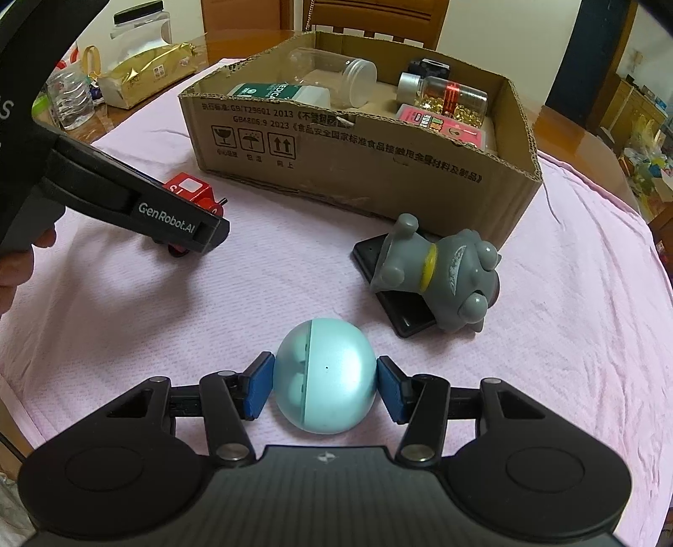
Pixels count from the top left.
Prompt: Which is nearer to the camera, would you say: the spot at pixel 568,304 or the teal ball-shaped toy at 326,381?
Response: The teal ball-shaped toy at 326,381.

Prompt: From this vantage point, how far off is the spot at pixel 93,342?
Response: Approximately 16.2 centimeters.

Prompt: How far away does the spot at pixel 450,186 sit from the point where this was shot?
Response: Approximately 17.0 centimeters.

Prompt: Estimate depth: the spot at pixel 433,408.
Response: Approximately 7.6 centimeters.

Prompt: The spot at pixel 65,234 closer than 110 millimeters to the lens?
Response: No.

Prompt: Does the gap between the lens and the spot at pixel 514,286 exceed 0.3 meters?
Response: No.

